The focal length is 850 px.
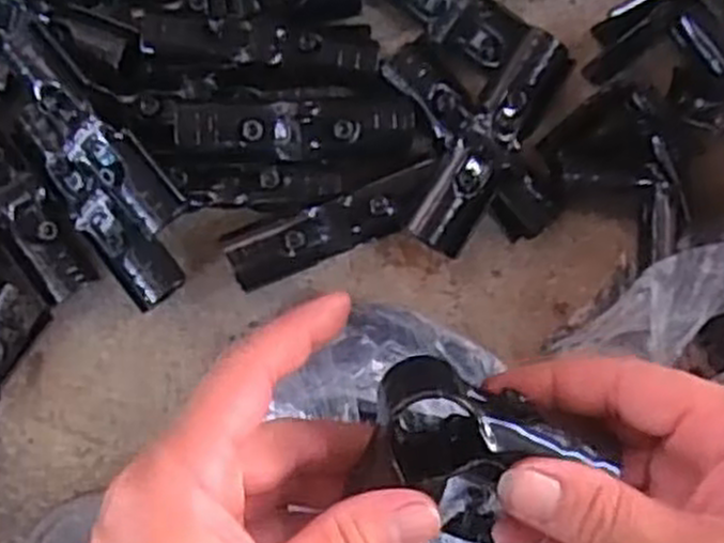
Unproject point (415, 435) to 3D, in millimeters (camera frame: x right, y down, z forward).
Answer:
(19, 59, 308)

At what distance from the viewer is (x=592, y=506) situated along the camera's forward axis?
0.869ft

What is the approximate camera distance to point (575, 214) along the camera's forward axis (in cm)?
51.6

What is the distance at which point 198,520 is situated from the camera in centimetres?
24.3

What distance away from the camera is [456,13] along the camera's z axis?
1.649ft

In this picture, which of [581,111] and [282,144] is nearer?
[282,144]

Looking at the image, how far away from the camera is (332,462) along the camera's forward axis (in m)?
0.301

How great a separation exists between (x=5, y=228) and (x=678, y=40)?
40.9cm

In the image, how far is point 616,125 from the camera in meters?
0.530

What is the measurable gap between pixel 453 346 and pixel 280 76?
182mm

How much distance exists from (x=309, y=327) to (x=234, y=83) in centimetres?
23.7

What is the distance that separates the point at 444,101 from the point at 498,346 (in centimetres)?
14.8

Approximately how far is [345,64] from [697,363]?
0.889ft

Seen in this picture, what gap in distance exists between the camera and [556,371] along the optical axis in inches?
11.76

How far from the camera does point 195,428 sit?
257 millimetres

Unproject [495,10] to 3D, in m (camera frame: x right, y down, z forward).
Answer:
(0.078, -0.152, 0.499)

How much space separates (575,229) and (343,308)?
0.255 m

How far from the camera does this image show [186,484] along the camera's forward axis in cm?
24.7

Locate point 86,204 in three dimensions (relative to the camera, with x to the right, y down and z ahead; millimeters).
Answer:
(-158, -38, 482)
